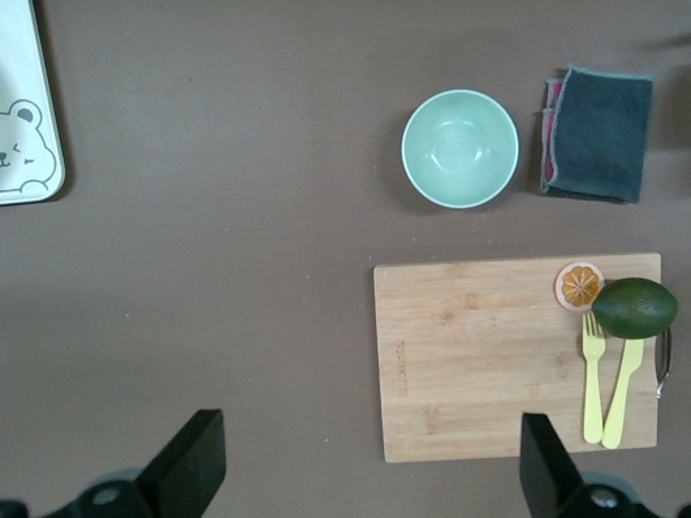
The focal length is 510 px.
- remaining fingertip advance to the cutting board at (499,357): 41.1 cm.
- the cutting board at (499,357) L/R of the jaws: Right.
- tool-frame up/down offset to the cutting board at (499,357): 12.3 cm down.
